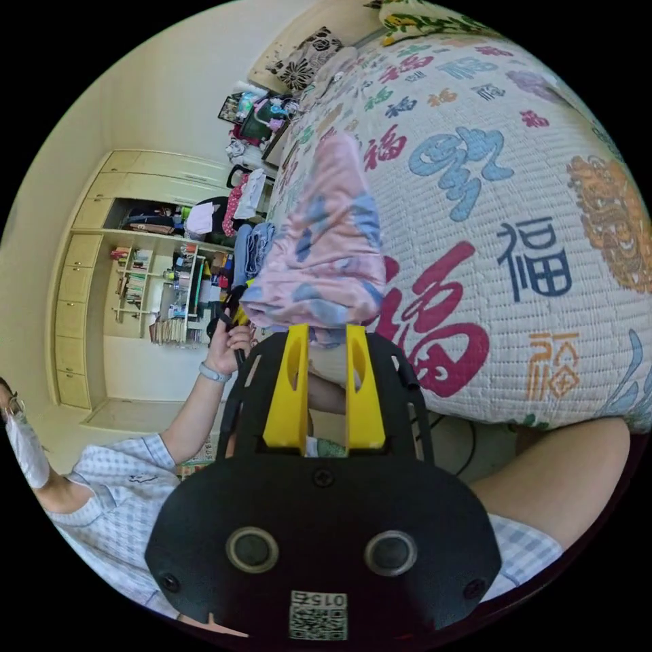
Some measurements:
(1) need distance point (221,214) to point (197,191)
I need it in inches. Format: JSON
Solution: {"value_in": 40.6}
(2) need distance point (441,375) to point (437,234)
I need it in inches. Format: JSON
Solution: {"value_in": 7.7}
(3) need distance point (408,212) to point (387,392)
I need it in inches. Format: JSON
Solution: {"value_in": 12.2}
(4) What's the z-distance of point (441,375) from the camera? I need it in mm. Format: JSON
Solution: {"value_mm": 222}
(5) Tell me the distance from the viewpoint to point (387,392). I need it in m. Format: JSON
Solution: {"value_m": 0.076}
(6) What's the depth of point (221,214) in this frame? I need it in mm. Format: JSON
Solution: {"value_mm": 1736}
